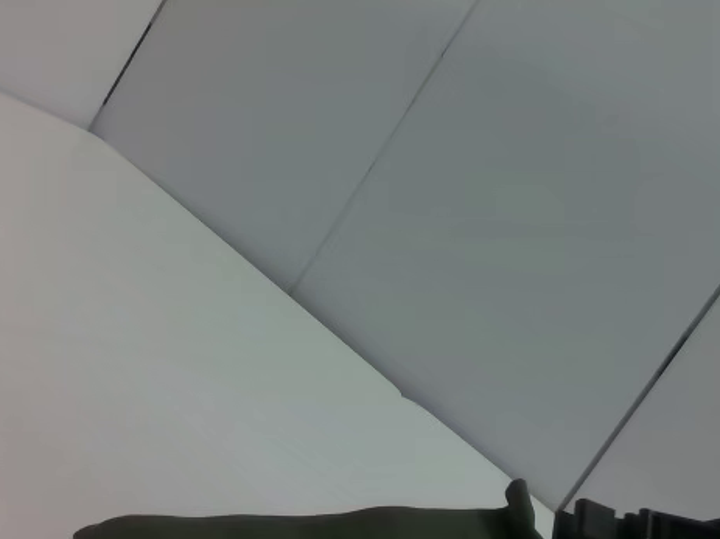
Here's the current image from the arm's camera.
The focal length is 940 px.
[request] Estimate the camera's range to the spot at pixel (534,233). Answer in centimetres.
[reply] That's 93.7 centimetres.
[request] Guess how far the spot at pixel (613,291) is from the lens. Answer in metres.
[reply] Its depth is about 0.891 metres.
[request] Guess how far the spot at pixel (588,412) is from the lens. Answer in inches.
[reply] Its depth is about 34.8 inches.
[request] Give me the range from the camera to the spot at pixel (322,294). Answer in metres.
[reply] I'd say 1.045 metres.
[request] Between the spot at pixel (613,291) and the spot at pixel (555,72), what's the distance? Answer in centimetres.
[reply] It's about 22.9 centimetres.
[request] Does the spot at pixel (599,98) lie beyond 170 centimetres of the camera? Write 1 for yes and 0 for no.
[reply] 0
